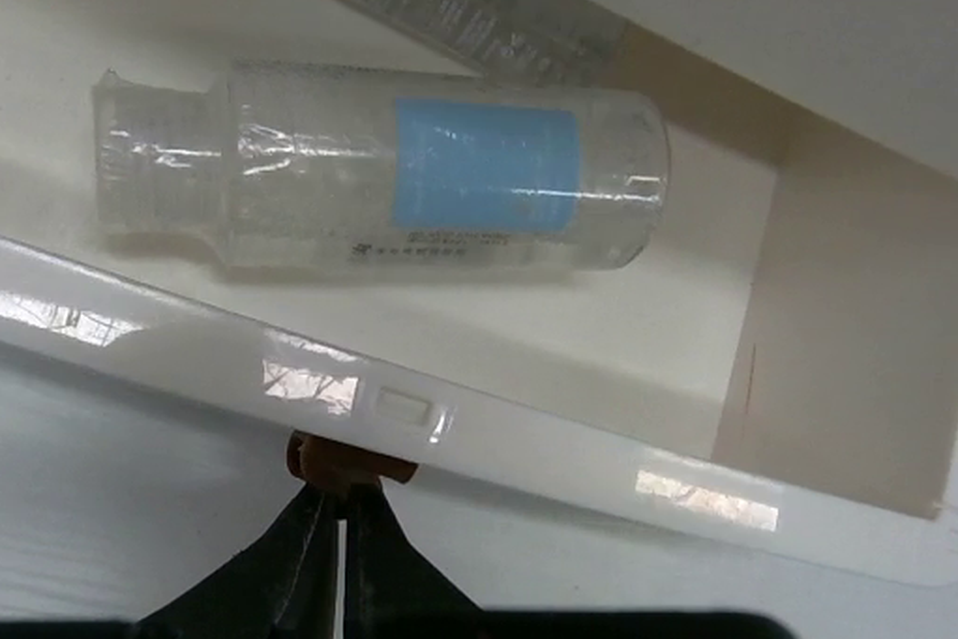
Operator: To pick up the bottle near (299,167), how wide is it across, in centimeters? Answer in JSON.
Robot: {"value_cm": 3.9}
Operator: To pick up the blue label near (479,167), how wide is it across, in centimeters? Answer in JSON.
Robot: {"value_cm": 2.5}
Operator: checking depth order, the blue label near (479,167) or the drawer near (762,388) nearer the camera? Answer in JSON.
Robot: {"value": "blue label"}
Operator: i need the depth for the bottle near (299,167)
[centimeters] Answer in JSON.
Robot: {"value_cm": 14.2}
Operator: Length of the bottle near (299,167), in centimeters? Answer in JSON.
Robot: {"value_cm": 12.0}
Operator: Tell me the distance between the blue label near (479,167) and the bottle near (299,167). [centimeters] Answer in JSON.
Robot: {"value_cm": 3.6}
